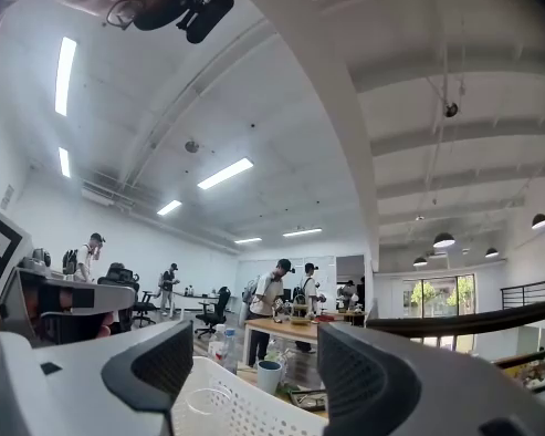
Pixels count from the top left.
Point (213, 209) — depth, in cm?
553 centimetres
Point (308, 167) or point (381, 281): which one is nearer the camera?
point (308, 167)
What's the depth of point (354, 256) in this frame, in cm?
485 centimetres
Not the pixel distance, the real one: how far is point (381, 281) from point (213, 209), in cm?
699 centimetres
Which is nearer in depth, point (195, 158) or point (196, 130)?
point (196, 130)
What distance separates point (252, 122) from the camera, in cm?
261 centimetres
